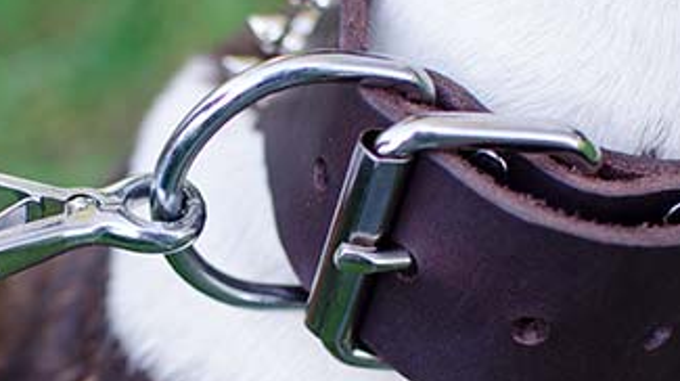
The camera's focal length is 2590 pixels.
The estimated depth of the round metal ring at <227, 111> from the camera is 0.491 m.
From the buckle frame at <383, 202> to the round metal ring at <227, 111> it is 0.035 m.
Seen from the camera, the buckle frame at <383, 202> lies at a depth of 0.497 m.
The photo places the spot at <672, 193> at a depth of 0.491 m.
